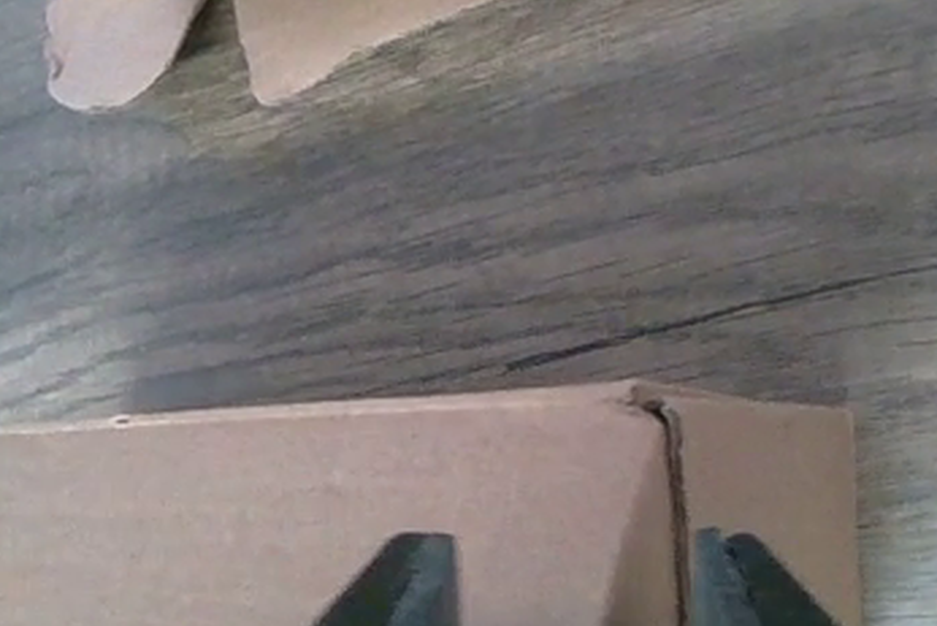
approach-axis distance from the gripper tips to the box near column 98, row 567 (cm): 2.4
